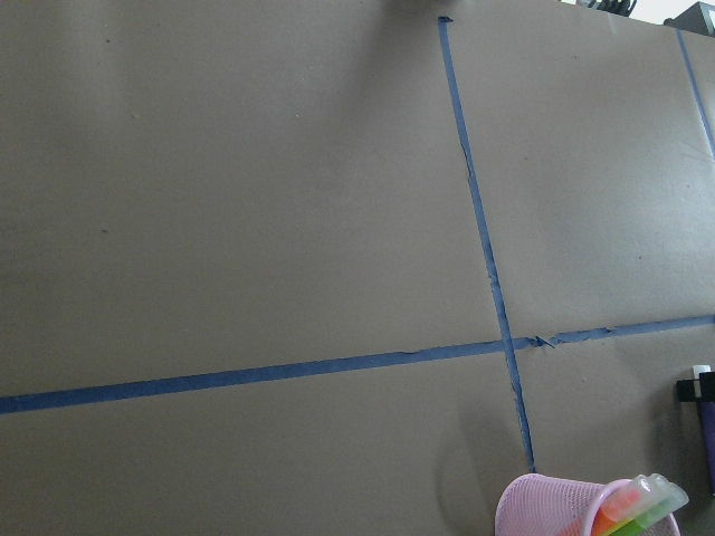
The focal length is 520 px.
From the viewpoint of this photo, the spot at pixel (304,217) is 42.1 centimetres away.
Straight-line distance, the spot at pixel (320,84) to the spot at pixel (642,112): 42.1 centimetres.
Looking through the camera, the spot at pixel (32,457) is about 30.9 centimetres away.
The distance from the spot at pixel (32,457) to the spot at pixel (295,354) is 17.5 centimetres.
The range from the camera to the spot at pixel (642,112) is 63.4 centimetres.
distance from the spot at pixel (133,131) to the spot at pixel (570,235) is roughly 41.6 centimetres
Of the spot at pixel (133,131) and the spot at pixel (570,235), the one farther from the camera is the spot at pixel (570,235).
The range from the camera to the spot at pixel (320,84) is 46.0 centimetres.
